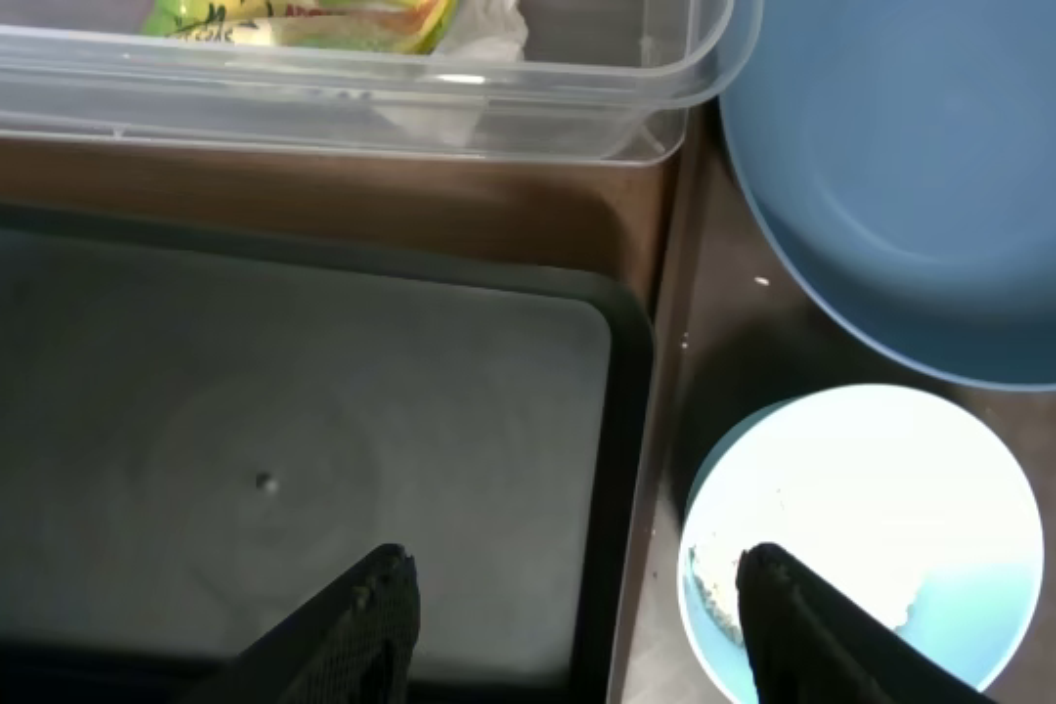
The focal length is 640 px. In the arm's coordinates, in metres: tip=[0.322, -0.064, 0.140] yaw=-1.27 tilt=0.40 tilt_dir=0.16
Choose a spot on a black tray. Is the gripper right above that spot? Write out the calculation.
Black tray: at (110, 284)
Where the gripper would land: (550, 416)
Gap right in the picture ≈ -0.162 m
Gap up in the picture ≈ 0.048 m
Picture right, in the arm's axes = (cos(yaw), sin(yaw)) = (cos(-1.27), sin(-1.27)) = (0.296, -0.955)
Picture up, in the arm's axes = (-sin(yaw), cos(yaw)) = (0.955, 0.296)
Move = gap right * picture right + gap up * picture up = -0.162 * (0.296, -0.955) + 0.048 * (0.955, 0.296) = (-0.002, 0.169) m
Goal = tip + move = (0.322, -0.064) + (-0.002, 0.169) = (0.320, 0.105) m
Length of the move = sqrt((-0.002)^2 + 0.169^2) = 0.169 m
Lined up (within 0.02 m)? 0.169 >= 0.02, so no
